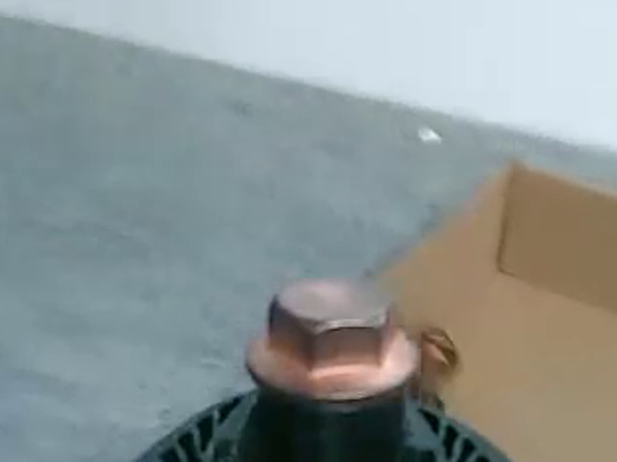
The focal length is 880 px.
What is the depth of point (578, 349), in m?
0.324
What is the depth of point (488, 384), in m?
0.305
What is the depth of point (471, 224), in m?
0.321
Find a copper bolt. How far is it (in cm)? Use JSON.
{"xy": [333, 343], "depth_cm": 10.2}
